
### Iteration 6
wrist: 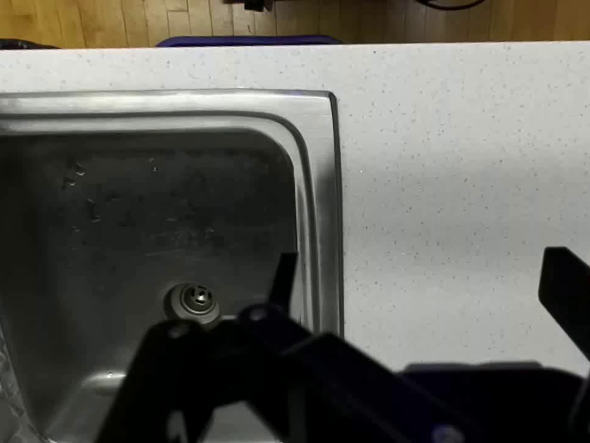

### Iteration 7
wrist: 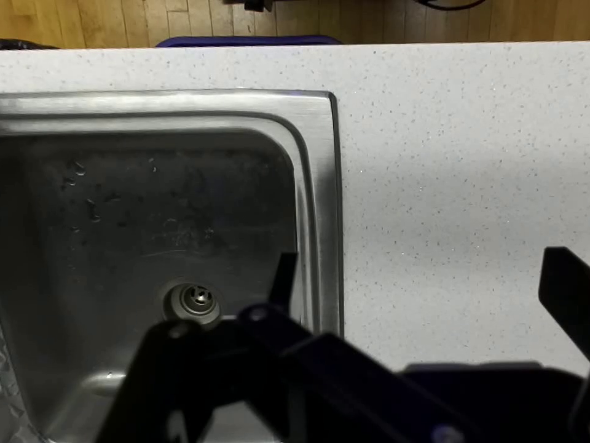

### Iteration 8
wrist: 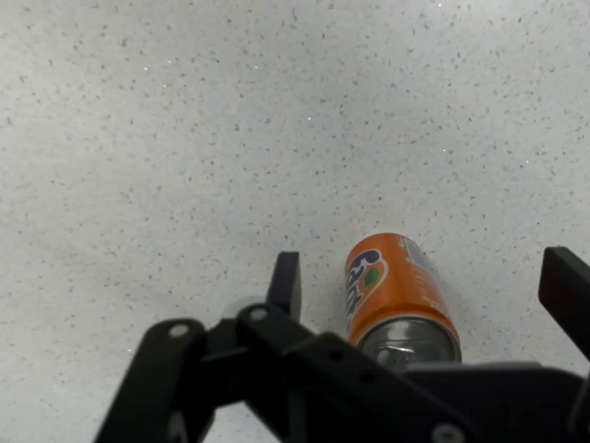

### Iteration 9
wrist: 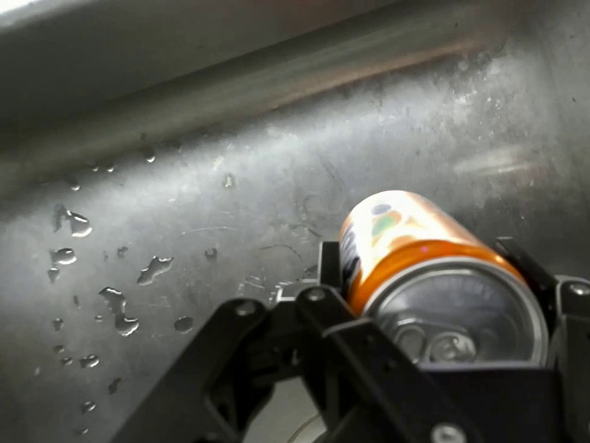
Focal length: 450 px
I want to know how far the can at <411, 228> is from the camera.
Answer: approx. 5.6 in
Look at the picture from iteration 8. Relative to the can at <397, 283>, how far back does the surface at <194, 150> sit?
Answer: approx. 2.5 in
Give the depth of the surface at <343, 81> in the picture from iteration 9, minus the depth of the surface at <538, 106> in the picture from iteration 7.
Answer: -7.1 in
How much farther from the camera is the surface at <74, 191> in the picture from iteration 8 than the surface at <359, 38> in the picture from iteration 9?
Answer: 2.5 in
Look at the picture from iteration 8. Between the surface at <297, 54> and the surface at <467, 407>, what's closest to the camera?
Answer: the surface at <467, 407>
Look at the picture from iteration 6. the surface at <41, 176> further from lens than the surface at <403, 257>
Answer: yes
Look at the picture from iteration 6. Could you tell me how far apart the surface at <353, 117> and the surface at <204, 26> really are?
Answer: approx. 41.4 in
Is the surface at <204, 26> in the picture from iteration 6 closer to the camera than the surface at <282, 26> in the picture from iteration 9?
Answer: no
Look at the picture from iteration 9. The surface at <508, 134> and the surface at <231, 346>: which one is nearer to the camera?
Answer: the surface at <231, 346>
